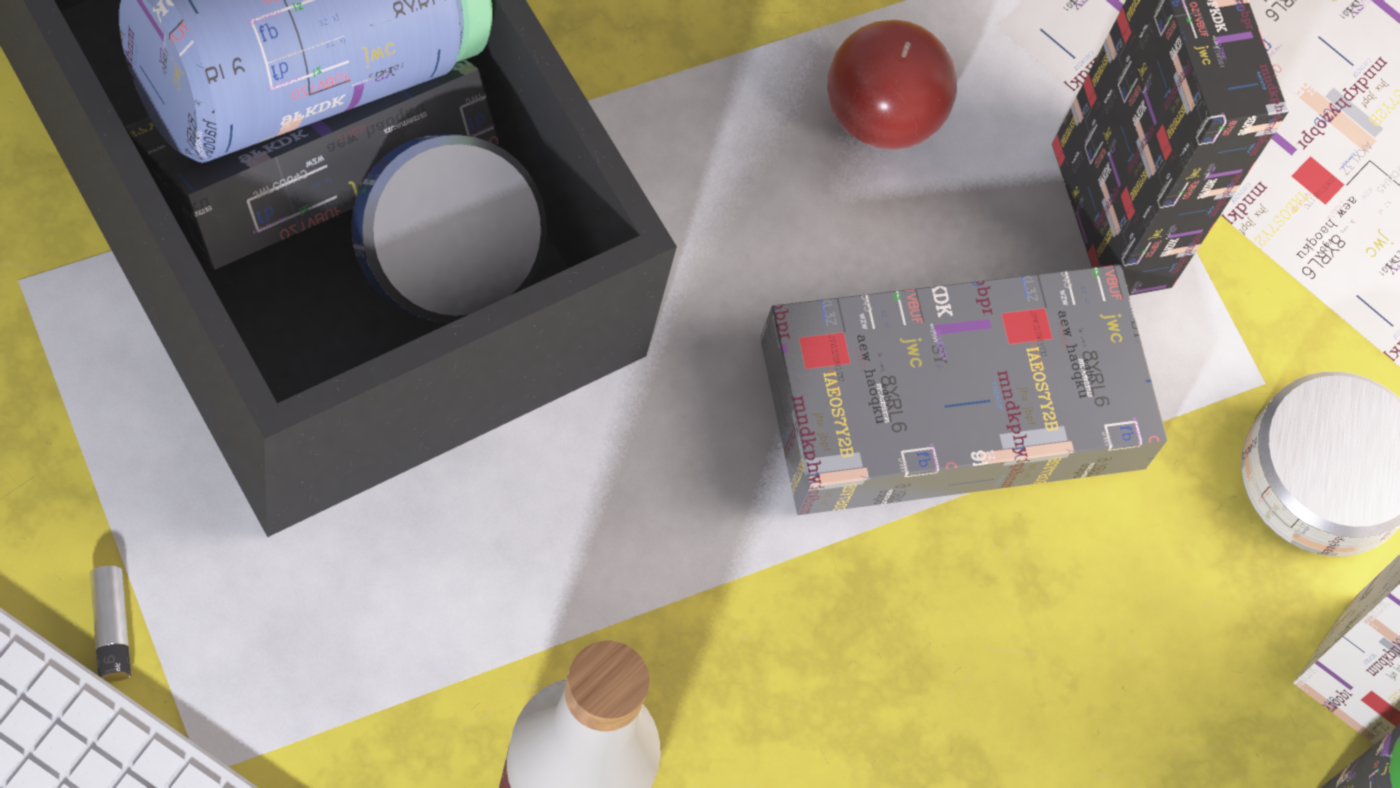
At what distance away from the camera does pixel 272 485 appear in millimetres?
1236

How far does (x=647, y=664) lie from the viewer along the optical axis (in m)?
1.292

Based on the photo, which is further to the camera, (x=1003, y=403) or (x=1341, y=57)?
(x=1341, y=57)

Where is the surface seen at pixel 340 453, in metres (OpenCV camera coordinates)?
(-0.158, 0.026, 1.246)

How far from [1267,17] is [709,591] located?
0.439 meters

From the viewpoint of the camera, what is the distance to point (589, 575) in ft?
4.280

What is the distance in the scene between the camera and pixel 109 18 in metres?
1.382

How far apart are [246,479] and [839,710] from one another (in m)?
0.289

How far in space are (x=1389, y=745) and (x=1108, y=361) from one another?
23.6 cm

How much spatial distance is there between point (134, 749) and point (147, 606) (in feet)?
0.239

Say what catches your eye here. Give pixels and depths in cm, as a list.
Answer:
- bottle [587, 727]: 105.4 cm
- box [1166, 133]: 127.8 cm

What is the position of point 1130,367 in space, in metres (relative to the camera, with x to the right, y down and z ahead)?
(0.203, -0.013, 1.339)

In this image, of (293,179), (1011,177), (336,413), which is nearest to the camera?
(336,413)

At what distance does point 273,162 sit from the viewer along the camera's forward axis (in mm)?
1270

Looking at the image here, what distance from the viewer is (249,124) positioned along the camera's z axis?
1.224 meters

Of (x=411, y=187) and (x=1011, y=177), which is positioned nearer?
(x=411, y=187)

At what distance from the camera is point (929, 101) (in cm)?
136.9

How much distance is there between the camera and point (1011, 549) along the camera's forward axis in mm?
1337
